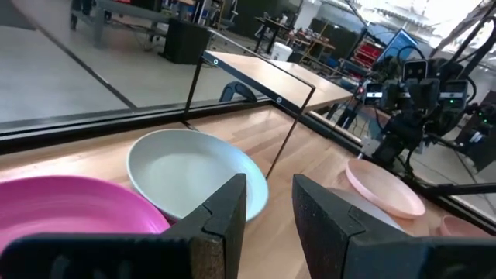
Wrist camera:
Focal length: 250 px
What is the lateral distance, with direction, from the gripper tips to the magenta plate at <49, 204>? left by 7.9 in
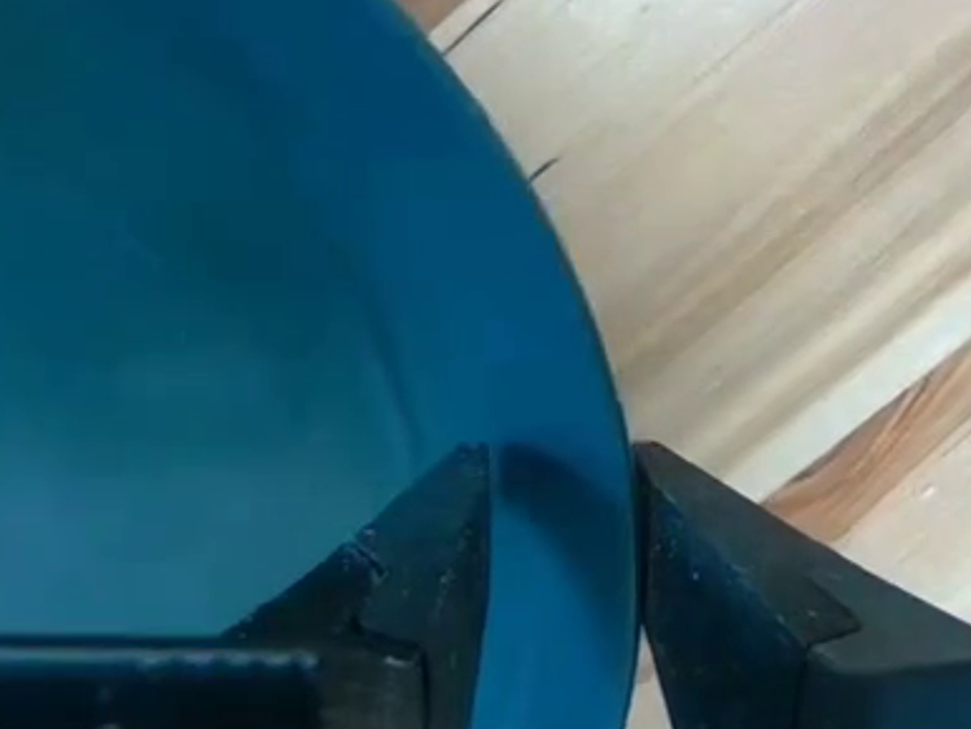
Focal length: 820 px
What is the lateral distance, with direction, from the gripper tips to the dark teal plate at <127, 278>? left by 2.3 in
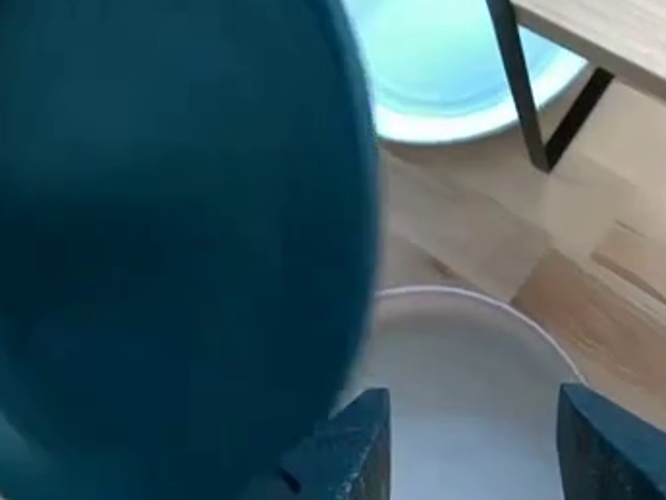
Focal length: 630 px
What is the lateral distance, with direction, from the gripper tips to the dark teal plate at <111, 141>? left by 4.1 in
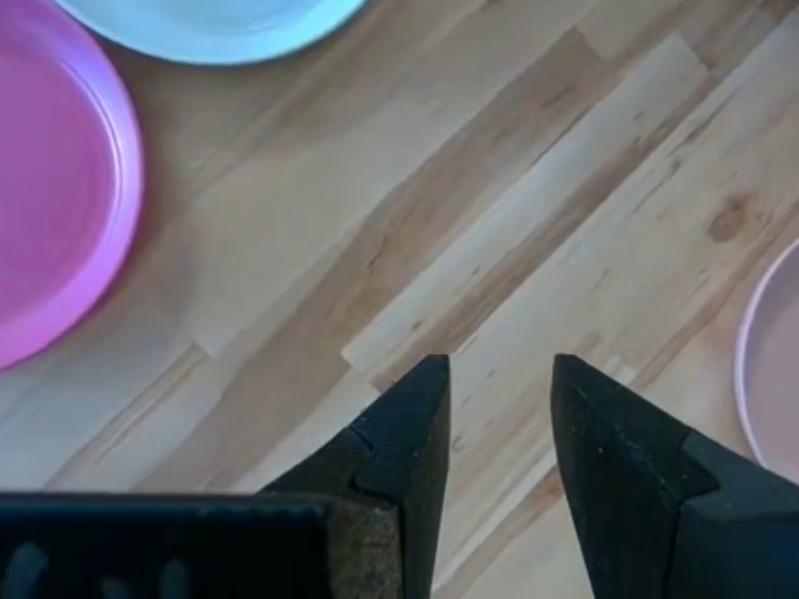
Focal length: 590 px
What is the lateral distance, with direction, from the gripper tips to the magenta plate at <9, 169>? left by 9.1 in
